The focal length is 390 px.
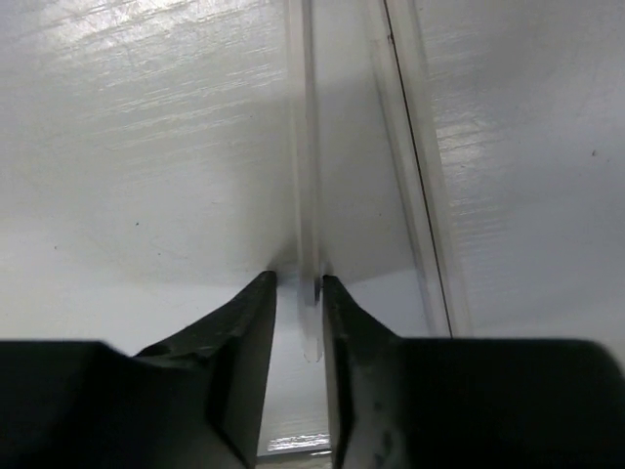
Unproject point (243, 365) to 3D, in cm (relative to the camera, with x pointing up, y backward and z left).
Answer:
(-2.9, -8.6, 1.5)

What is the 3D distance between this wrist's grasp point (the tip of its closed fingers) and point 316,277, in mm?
8

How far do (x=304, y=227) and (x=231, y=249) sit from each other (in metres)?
0.029

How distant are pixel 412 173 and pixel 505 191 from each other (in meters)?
0.033

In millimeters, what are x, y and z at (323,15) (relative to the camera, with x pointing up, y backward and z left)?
(59, -100, -3)

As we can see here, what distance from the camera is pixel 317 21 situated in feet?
0.332

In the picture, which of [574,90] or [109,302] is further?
[109,302]

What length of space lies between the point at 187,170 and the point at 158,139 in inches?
0.51

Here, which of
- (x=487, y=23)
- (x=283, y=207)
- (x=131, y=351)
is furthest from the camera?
(x=131, y=351)

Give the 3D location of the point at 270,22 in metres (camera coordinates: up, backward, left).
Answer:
(0.057, -0.101, 0.011)

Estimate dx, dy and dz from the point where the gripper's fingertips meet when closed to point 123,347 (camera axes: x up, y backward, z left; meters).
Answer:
(-0.033, -0.025, 0.080)

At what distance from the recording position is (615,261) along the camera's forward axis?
14.4cm

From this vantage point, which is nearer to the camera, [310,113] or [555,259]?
[310,113]

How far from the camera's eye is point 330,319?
98 millimetres

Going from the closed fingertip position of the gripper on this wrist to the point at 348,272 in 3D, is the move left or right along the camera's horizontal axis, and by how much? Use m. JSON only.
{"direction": "right", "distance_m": 0.020}

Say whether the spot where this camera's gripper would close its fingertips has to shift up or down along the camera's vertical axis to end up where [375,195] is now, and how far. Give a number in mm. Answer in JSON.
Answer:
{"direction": "up", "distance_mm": 31}

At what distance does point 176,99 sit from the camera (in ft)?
0.370

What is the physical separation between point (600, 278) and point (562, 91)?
0.266 feet

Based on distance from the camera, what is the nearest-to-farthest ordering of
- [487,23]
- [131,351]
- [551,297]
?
[487,23]
[551,297]
[131,351]

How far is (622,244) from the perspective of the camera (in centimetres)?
14.0

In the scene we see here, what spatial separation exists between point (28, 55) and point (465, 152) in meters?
0.131

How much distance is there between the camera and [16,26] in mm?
102

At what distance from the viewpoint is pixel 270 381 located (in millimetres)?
187

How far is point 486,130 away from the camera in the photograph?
0.117 meters

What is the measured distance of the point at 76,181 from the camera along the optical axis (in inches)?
5.04

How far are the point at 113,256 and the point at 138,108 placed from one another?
0.197 ft

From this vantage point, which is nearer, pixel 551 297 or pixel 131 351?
pixel 551 297
